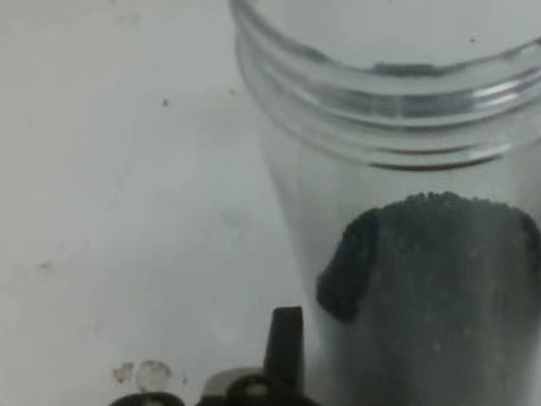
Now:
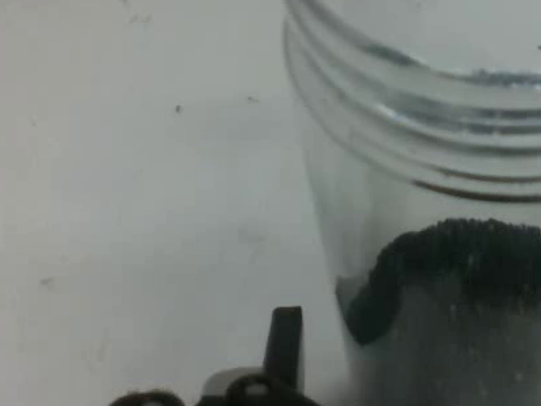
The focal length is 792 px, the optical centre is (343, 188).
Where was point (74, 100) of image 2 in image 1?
[66, 97]
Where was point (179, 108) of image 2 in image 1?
[166, 101]
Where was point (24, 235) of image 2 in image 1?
[22, 224]
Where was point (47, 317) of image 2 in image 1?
[46, 299]
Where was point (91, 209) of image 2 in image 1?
[84, 198]
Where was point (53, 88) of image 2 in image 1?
[46, 86]
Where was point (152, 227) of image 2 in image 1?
[142, 214]
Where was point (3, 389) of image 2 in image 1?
[7, 366]
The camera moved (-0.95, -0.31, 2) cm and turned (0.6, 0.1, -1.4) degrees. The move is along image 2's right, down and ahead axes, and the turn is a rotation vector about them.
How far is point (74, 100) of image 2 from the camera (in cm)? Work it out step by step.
Same point in image 1: (66, 97)
Lens distortion: small
Without the rotation = (66, 97) rotated by (-0.6, -0.1, 1.4) degrees = (67, 99)
Parallax in x = 67 - 74 = -7 px, too small to triangulate
Depth by eye ~ 33.5 cm
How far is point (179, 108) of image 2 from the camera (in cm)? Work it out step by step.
Same point in image 1: (166, 101)
Lens distortion: small
Without the rotation = (166, 101) rotated by (-0.6, -0.1, 1.4) degrees = (167, 105)
Parallax in x = 167 - 179 = -12 px
Pixels from centre = 167 - 343 = -176 px
Depth = (focal length * move right - pixels from centre * move ahead) / parallax = (792 * (-0.95) - (-176) * 2) / (-12) = (-752.4 - (-352)) / (-12) = -400.4 / (-12) = 33.4 cm
